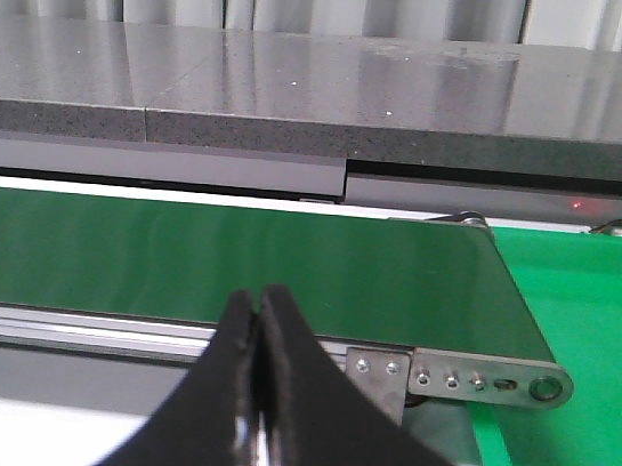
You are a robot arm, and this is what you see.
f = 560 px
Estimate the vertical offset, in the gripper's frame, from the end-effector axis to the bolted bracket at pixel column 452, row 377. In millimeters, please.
Down by 133 millimetres

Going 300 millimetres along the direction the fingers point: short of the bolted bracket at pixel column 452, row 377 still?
No

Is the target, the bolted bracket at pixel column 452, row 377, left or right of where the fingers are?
Right

